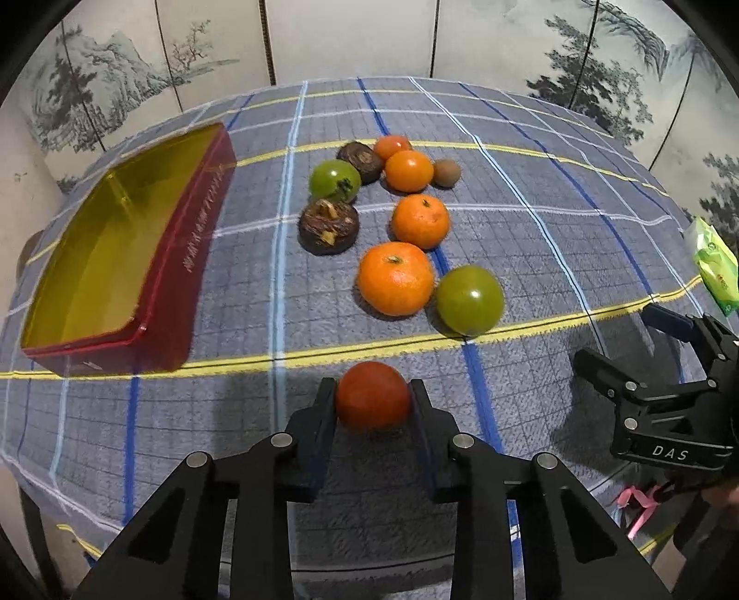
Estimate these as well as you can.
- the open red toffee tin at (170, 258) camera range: 129 millimeters.
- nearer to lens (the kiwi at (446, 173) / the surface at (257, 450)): The surface at (257, 450).
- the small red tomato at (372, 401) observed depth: 98 millimeters.
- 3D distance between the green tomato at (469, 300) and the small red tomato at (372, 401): 66 millimeters.
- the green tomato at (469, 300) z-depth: 128 millimeters.
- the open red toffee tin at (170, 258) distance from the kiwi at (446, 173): 206 millimeters.
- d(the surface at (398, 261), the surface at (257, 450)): 104 millimeters.
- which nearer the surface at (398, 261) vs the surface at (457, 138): The surface at (398, 261).
